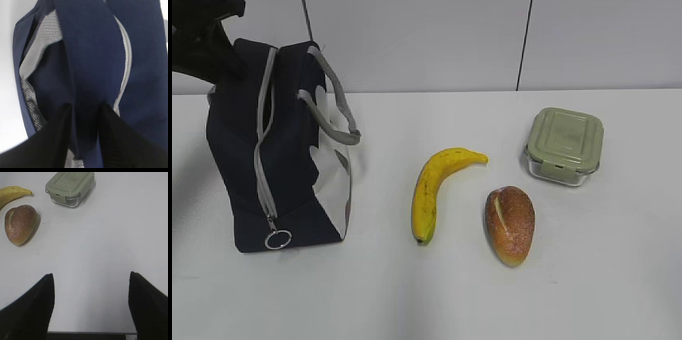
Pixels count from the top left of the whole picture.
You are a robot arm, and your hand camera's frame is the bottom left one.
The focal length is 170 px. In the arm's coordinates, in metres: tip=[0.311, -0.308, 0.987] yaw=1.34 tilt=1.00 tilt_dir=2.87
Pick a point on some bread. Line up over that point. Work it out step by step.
Bread: at (20, 223)
Spot straight below the gripper: (82, 331)
Error right in the image ≈ -0.140 m
Error up in the image ≈ 0.214 m
Image right, in the arm's axes = (cos(yaw), sin(yaw)) = (cos(1.34), sin(1.34)) = (0.229, 0.973)
Image up, in the arm's axes = (-sin(yaw), cos(yaw)) = (-0.973, 0.229)
Move = error right × image right + error up × image up = -0.140 × (0.229, 0.973) + 0.214 × (-0.973, 0.229) = (-0.240, -0.087) m
Goal = tip + move = (0.311, -0.308) + (-0.240, -0.087) = (0.071, -0.395) m
Length of the move = √((-0.240)² + (-0.087)²) = 0.255 m
Lined up to begin with (within 0.02 m)? 0.255 ≥ 0.02, so no
